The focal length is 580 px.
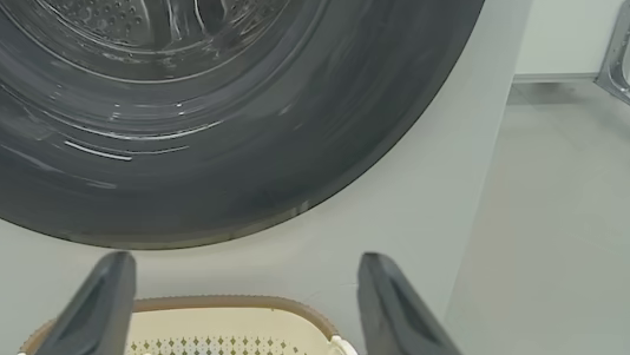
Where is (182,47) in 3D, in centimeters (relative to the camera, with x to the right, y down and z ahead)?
(-10.9, -10.5, 46.4)

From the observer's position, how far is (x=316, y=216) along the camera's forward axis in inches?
20.66

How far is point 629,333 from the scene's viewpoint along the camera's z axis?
0.744m

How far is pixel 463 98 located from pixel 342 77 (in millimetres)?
110

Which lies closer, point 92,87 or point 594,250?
point 92,87

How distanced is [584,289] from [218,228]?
554 mm

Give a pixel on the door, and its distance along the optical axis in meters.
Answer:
[422,11], 0.397 meters

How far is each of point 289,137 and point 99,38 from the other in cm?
17.2

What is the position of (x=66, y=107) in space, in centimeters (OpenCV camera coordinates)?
(-19.9, -5.6, 44.5)

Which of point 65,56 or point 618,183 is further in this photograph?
point 618,183

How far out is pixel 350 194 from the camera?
1.693 feet

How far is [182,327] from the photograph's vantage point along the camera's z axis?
54.7 cm

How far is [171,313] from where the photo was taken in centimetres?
53.9

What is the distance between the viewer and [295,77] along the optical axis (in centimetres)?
44.4

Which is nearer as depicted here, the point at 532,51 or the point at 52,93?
the point at 52,93

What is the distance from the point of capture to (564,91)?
1360 mm

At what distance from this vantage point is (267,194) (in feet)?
1.501

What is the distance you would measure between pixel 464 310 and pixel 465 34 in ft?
1.467
